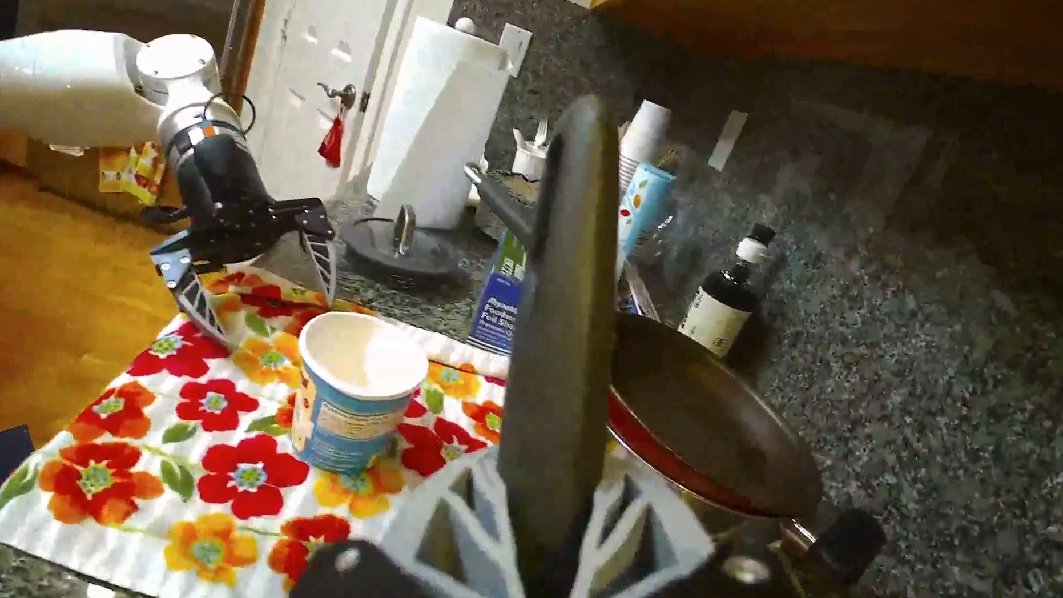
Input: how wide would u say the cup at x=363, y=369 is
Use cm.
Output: Around 7.5 centimetres.
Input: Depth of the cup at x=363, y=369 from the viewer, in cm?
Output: Around 39.4 centimetres.
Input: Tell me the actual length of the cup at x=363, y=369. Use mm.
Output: Around 113 millimetres.
